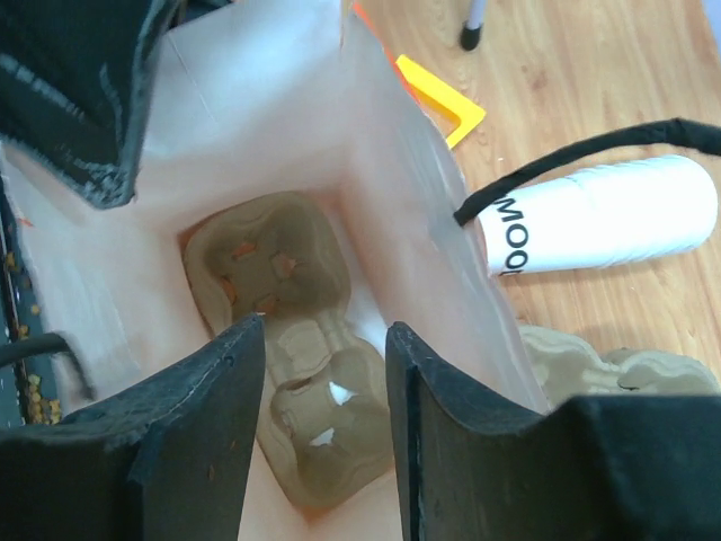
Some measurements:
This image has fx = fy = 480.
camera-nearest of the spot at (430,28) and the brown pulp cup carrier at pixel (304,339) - the brown pulp cup carrier at pixel (304,339)
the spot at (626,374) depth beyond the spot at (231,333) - 11 inches
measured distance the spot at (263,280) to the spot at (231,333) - 9 inches
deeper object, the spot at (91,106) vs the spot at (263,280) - the spot at (263,280)
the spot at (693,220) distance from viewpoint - 16 inches
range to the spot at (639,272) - 19 inches
